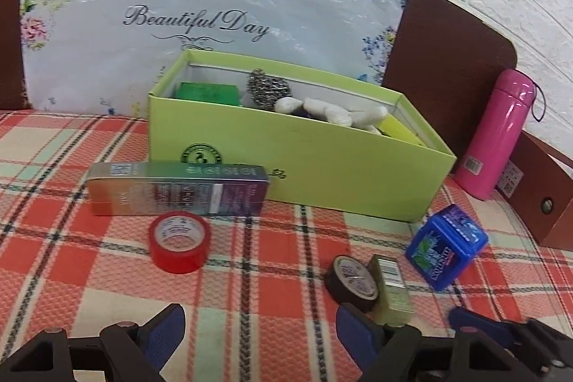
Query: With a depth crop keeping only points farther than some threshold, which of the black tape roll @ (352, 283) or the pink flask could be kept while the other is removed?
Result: the pink flask
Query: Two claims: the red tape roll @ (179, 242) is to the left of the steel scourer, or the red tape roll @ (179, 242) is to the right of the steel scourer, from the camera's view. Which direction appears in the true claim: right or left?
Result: left
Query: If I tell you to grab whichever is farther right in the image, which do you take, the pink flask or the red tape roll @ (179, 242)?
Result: the pink flask
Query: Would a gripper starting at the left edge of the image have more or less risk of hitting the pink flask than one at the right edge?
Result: less
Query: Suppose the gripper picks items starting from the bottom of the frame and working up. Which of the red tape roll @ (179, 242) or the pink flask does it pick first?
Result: the red tape roll
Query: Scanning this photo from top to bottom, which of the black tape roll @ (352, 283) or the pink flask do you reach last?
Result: the black tape roll
